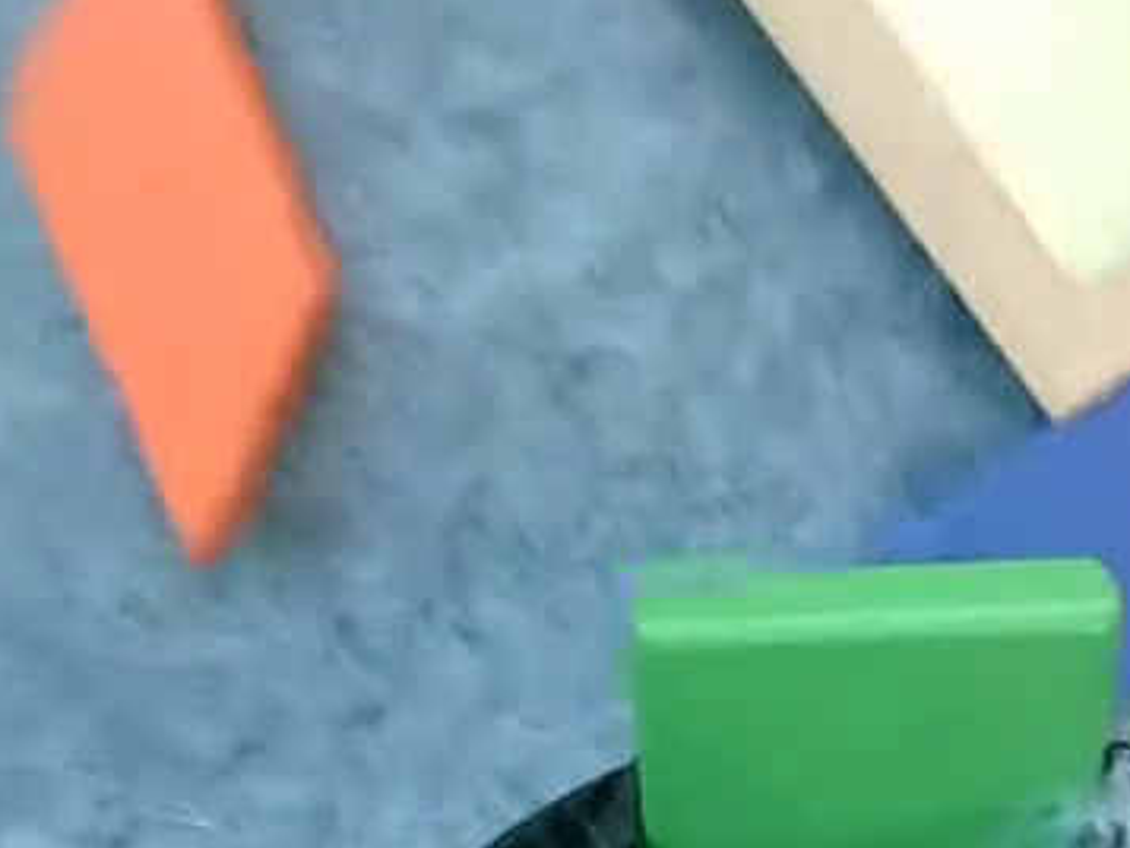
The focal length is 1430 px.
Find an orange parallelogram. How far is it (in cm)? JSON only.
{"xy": [166, 219], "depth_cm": 15.4}
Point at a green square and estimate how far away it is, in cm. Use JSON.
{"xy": [875, 764], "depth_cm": 11.7}
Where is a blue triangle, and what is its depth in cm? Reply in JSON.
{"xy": [1128, 488], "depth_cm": 15.5}
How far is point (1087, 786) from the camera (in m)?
0.118
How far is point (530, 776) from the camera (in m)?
0.175
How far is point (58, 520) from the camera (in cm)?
17.3
